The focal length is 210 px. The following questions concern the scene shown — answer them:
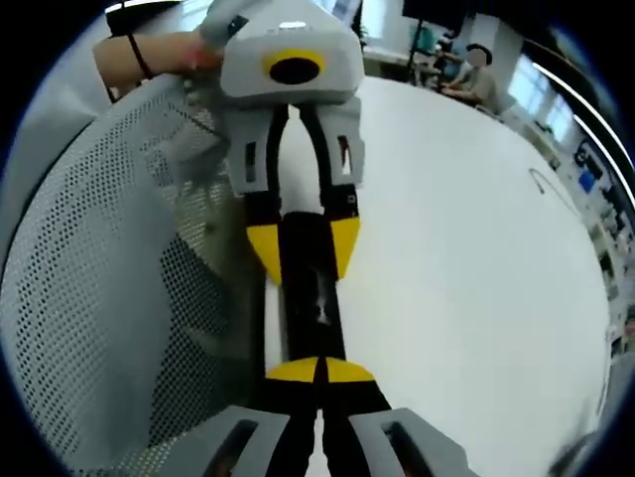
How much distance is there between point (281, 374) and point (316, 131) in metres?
0.14

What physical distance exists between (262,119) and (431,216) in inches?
7.32

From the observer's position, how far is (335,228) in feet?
0.44

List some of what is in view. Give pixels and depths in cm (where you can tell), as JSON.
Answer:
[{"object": "remote", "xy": [310, 288], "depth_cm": 14.0}, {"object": "seated person", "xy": [481, 84]}]

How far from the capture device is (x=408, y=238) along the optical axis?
0.609ft

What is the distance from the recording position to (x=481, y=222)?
204mm

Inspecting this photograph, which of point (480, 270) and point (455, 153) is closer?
point (480, 270)

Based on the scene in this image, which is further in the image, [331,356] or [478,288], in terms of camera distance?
[478,288]

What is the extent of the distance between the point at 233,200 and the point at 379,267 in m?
0.16

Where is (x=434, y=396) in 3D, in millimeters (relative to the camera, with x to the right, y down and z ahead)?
(90, 109, 120)

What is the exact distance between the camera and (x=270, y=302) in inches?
5.98

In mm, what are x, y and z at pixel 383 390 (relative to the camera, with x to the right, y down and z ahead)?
(46, 96, 125)

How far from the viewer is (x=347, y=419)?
0.167ft

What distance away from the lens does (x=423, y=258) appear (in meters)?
0.18

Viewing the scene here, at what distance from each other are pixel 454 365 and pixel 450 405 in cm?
3.7

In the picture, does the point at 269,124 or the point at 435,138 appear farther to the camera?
the point at 435,138

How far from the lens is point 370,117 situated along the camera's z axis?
0.994 ft

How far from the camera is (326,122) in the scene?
0.366ft
